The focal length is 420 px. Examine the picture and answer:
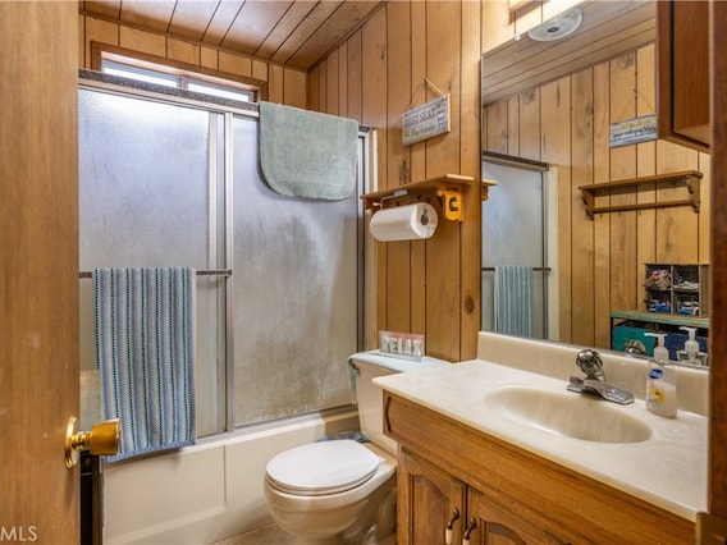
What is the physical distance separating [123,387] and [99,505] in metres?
0.50

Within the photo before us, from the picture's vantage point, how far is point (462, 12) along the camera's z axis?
1.71 meters

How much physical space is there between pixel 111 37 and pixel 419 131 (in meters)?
1.79

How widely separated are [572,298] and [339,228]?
1164mm

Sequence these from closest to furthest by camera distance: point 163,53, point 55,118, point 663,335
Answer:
point 55,118, point 663,335, point 163,53

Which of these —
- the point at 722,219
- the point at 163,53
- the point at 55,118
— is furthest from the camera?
the point at 163,53

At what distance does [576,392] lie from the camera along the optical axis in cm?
122

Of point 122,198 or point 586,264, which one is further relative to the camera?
point 122,198

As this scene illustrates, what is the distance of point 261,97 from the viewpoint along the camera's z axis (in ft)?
9.00

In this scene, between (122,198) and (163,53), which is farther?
(163,53)

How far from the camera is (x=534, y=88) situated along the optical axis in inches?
58.8

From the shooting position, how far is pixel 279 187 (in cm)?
197

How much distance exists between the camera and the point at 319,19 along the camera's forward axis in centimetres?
228

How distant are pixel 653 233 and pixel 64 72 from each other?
54.7 inches

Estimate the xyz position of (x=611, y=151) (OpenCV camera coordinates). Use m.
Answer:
(0.76, -0.37, 1.29)

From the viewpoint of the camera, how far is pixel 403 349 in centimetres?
190

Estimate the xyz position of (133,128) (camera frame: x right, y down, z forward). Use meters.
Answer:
(-0.92, -0.57, 1.67)

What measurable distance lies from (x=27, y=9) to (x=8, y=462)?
0.46m

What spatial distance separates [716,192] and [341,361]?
193cm

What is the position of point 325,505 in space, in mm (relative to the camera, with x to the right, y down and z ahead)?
(-126, 775, 1394)

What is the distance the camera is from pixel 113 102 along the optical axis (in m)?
1.62

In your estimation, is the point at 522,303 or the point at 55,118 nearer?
the point at 55,118

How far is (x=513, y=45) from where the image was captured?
1510 mm
